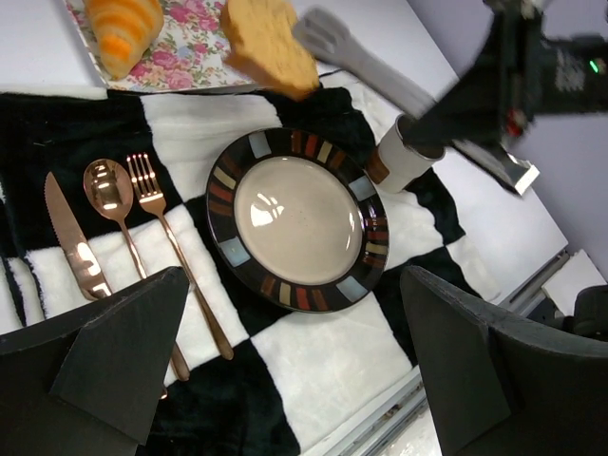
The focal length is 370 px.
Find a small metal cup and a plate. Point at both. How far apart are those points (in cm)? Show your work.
Small metal cup: pixel (395, 163), depth: about 46.7 cm
Plate: pixel (296, 214), depth: about 42.2 cm
Difference in the image plane: about 13.9 cm
Depth difference = 46.7 - 42.2 = 4.5 cm
Total distance = sqrt(difference in the image plane^2 + depth difference^2) = sqrt(13.9^2 + 4.5^2) = 14.6 cm
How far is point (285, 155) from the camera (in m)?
0.441
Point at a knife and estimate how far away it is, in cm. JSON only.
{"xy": [85, 266], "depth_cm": 30.3}
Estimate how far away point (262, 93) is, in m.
0.476
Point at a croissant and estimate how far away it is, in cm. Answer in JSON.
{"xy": [125, 26], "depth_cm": 38.9}
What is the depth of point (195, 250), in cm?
35.3
